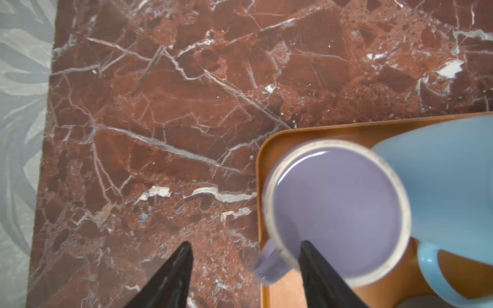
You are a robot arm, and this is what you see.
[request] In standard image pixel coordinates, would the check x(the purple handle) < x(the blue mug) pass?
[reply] yes
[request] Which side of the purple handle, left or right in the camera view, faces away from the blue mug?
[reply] left
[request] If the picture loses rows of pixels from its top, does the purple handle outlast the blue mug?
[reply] yes
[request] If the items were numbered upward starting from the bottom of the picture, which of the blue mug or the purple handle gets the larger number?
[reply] the blue mug
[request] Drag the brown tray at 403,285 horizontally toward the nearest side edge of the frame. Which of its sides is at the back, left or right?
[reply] left
